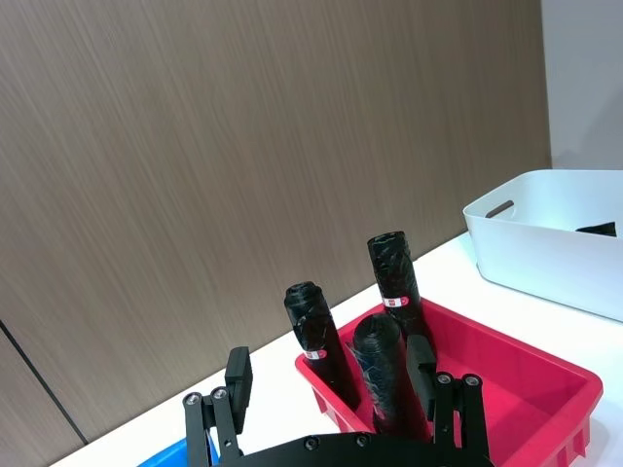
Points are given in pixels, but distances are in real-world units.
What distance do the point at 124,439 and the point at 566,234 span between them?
623 millimetres

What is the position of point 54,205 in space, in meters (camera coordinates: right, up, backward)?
(-0.312, 0.027, -0.459)

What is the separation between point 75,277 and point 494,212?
0.66 metres

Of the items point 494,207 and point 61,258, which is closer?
point 61,258

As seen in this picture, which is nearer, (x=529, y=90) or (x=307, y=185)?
(x=307, y=185)

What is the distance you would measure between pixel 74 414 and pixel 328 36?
642mm

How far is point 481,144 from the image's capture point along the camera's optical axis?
2.459 feet

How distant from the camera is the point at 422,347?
7.11 inches

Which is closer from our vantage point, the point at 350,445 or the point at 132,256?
the point at 350,445

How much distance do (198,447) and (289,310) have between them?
25.0 cm

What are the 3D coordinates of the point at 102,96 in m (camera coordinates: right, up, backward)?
(-0.254, 0.159, -0.459)

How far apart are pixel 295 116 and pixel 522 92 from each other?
0.51m

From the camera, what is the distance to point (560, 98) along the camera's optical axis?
785 mm

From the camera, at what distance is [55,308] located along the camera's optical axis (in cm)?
48.0

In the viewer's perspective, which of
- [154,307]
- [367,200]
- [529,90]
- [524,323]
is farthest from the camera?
[529,90]

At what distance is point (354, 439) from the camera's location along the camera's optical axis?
0.456 ft

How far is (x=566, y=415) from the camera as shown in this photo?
0.943 feet

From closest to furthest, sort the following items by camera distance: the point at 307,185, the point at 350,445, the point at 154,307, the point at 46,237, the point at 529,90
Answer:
the point at 350,445
the point at 46,237
the point at 154,307
the point at 307,185
the point at 529,90

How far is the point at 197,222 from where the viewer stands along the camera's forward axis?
0.54 meters

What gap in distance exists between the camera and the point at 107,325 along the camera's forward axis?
511 mm

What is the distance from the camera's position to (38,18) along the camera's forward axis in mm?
419

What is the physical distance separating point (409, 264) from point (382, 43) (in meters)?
0.38

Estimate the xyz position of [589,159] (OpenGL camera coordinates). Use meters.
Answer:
(0.569, 0.143, -0.783)
